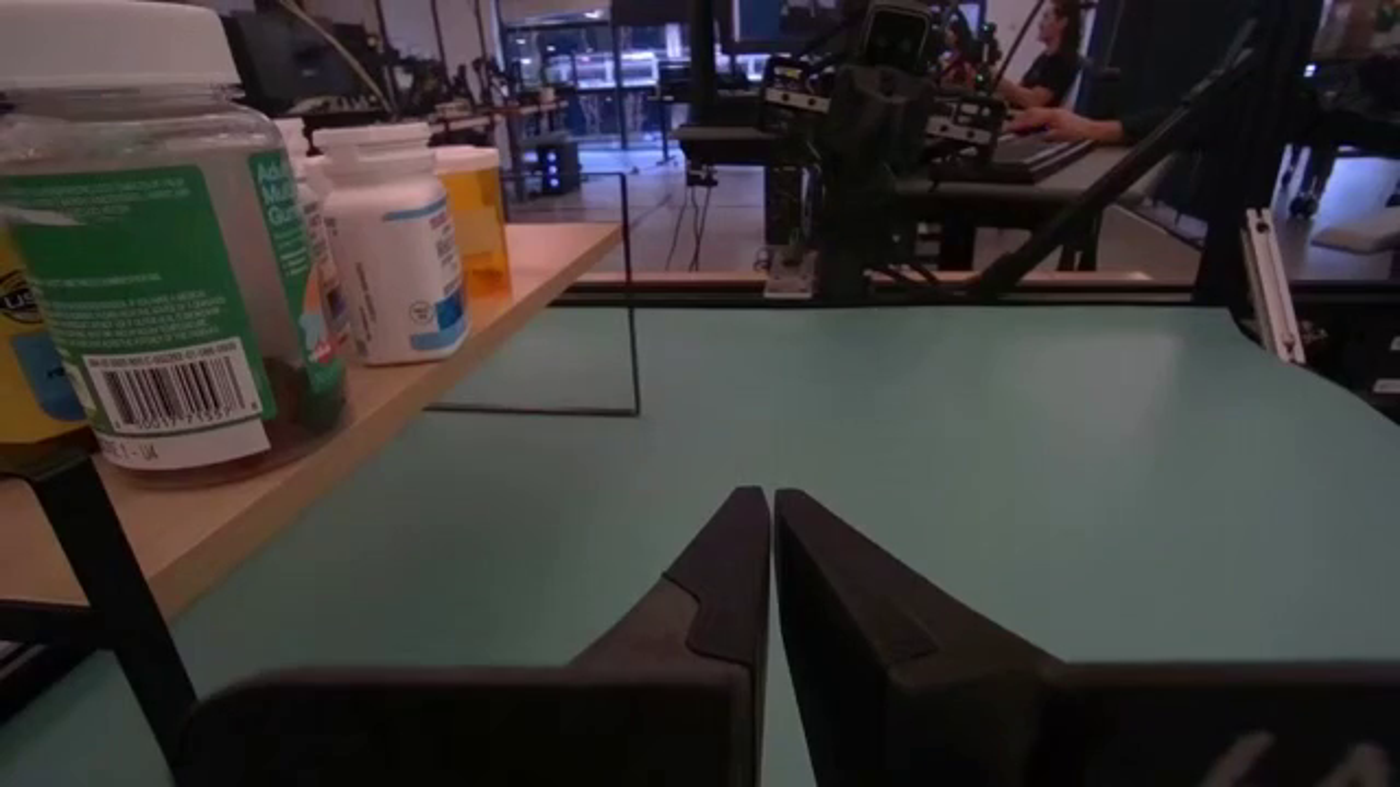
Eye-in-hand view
What's the grasp width for the small white-capped bottle at pixel [386, 204]? Tell me briefly. Answer: Roughly 4.1 cm.
How long does the small white-capped bottle at pixel [386, 204] measure from end to end? Tell me briefly. Answer: 8.2 cm or so.
Which is nearer to us in this shot, the cap at pixel [75, 42] or the green label at pixel [274, 178]? Tell me briefly. Answer: Should be the cap.
